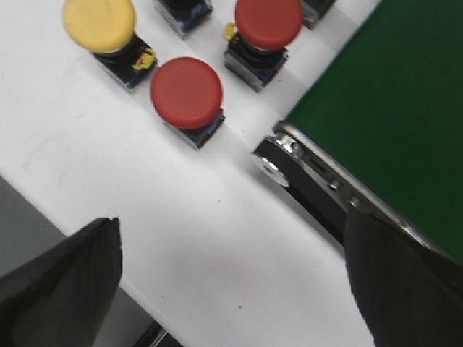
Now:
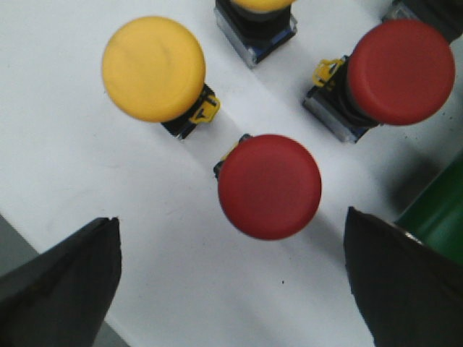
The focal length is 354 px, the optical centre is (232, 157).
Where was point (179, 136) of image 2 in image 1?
[128, 84]
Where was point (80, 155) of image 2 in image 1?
[50, 109]
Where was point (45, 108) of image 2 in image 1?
[21, 74]
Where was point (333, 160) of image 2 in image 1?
[251, 105]
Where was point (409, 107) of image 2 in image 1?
[275, 35]
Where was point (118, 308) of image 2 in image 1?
hidden
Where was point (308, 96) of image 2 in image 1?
[225, 54]
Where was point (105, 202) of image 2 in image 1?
[71, 146]
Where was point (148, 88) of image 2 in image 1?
[97, 27]
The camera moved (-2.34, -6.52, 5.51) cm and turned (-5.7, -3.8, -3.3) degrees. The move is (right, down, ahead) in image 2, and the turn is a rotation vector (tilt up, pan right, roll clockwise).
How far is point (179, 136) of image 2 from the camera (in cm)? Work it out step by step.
Same point in image 1: (128, 84)
Lens distortion: small
With the camera's turn undone = (128, 84) rotated by (5.7, 3.8, 3.3) degrees = (156, 43)
Shift in y = 43 − 136 = -93 px
Pixels from centre = 43 − 157 = -114 px
Depth = (focal length × move down − pixels from centre × move ahead) / shift = (354 × (-6.52) − (-114) × 5.51) / (-93) = (-2308.08 − (-628.14)) / (-93) = -1679.94 / (-93) = 18.1 cm
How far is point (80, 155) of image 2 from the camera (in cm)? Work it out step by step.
Same point in image 1: (50, 109)
Lens distortion: small
With the camera's turn undone = (50, 109) rotated by (5.7, 3.8, 3.3) degrees = (80, 65)
Shift in y = 65 − 155 = -90 px
Pixels from centre = 65 − 157 = -92 px
Depth = (focal length × move down − pixels from centre × move ahead) / shift = (354 × (-6.52) − (-92) × 5.51) / (-90) = (-2308.08 − (-506.92)) / (-90) = -1801.16 / (-90) = 20.0 cm
